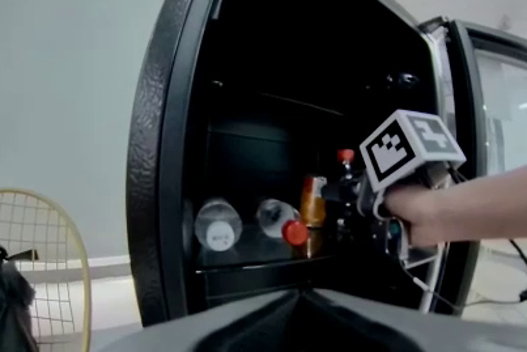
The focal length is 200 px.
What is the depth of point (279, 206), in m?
0.361
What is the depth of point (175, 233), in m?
0.114
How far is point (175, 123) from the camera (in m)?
0.109
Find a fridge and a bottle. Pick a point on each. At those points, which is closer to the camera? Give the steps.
Fridge: pixel (213, 115), depth: about 39.7 cm
Bottle: pixel (272, 216), depth: about 35.0 cm
Compare the depths: 35.0 < 39.7
Closer to the camera: bottle
